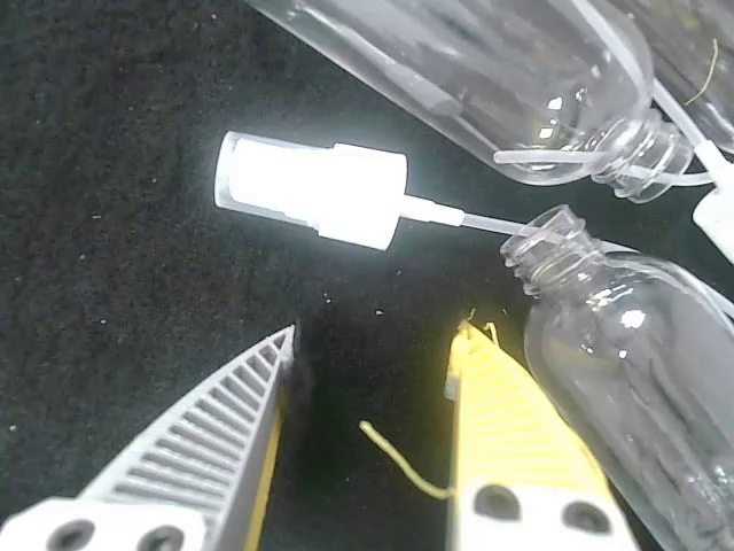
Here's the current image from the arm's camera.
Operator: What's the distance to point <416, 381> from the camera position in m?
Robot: 0.150m
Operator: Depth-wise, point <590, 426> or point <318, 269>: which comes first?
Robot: Point <590, 426>
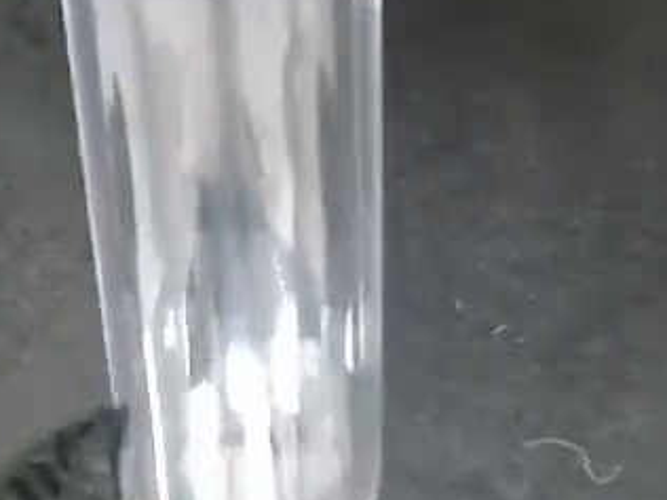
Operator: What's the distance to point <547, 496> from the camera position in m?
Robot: 0.172m
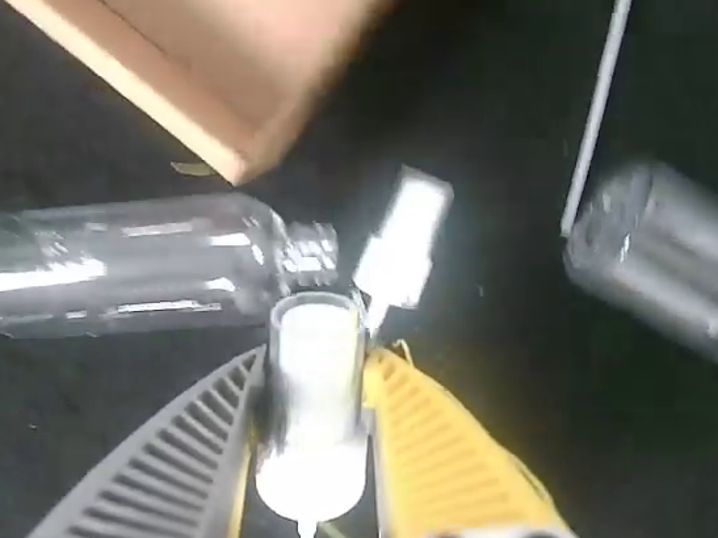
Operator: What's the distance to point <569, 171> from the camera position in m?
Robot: 0.213m
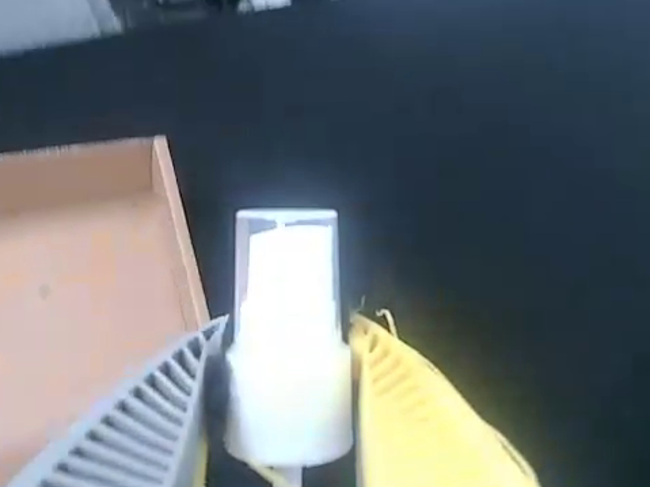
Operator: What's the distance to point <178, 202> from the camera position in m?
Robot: 0.351m
